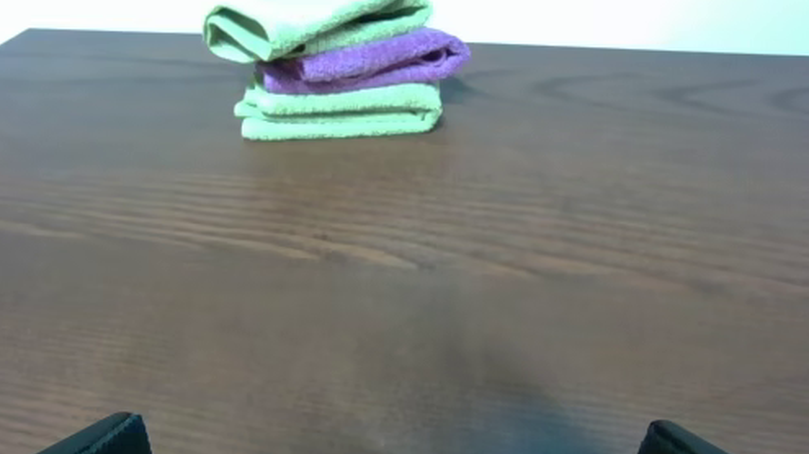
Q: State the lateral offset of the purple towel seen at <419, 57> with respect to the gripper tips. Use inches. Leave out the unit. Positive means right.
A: 1.0
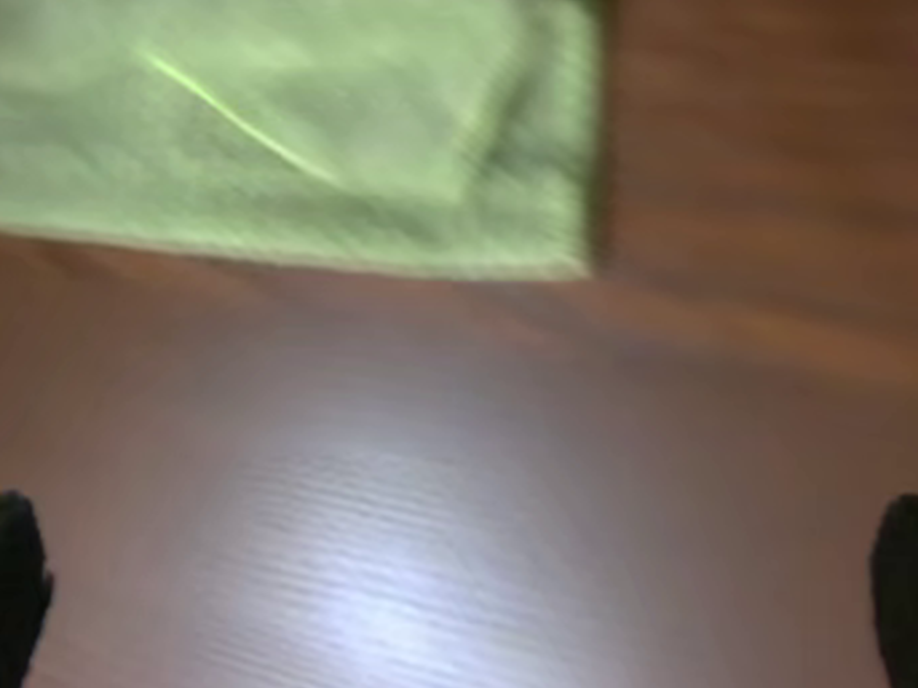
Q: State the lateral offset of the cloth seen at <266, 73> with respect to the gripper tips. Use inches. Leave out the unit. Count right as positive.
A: -2.4
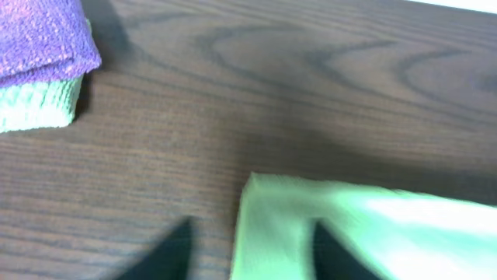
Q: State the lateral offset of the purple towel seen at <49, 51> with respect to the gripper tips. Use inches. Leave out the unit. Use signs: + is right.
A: -5.0
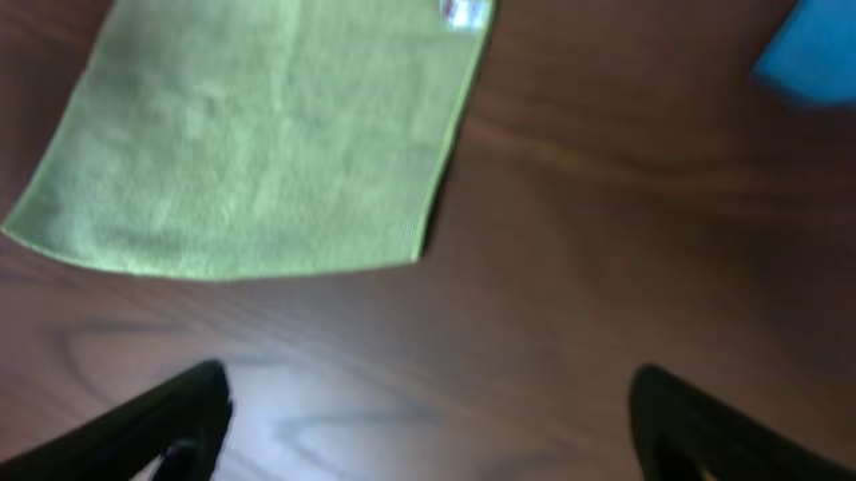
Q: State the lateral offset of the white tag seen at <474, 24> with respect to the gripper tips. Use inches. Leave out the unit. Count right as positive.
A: 1.4
